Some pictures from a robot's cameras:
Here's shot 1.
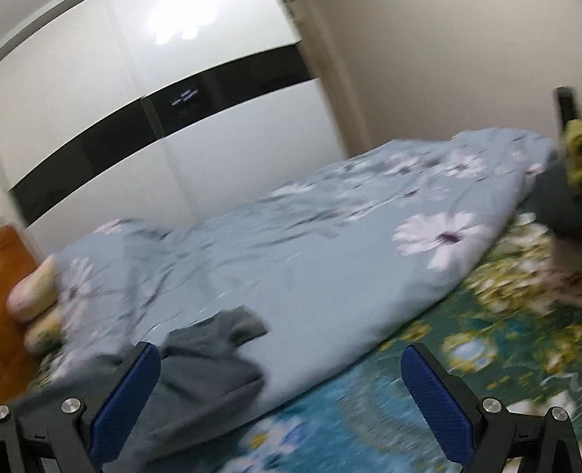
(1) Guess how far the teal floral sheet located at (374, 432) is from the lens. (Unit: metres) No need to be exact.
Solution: Approx. 0.3m
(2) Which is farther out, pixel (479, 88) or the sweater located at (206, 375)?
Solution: Pixel (479, 88)
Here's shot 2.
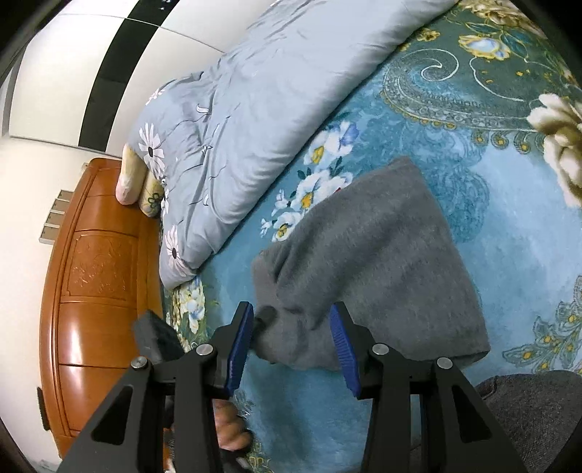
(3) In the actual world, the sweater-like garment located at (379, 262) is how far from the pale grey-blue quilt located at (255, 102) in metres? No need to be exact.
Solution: Approx. 0.4m
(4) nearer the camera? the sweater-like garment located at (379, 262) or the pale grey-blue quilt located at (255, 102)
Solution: The sweater-like garment
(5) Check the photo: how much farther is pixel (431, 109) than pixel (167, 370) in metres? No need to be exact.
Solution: Approx. 0.1m
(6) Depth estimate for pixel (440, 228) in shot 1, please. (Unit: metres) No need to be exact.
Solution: Approx. 0.5m
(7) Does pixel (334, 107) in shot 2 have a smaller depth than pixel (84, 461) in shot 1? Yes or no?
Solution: No
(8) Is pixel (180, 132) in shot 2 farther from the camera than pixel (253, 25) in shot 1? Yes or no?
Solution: No
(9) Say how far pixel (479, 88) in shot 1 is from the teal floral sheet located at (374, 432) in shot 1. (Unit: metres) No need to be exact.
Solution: Approx. 2.3m
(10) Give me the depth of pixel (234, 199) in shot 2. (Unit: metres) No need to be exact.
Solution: Approx. 0.4m
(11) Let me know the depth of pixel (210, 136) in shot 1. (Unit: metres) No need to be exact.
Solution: Approx. 1.5m
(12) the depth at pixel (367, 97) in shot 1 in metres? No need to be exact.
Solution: Approx. 2.7m
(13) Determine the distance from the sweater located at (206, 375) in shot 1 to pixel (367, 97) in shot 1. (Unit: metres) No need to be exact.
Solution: Approx. 3.1m
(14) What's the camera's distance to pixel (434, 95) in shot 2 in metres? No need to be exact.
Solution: Approx. 0.2m
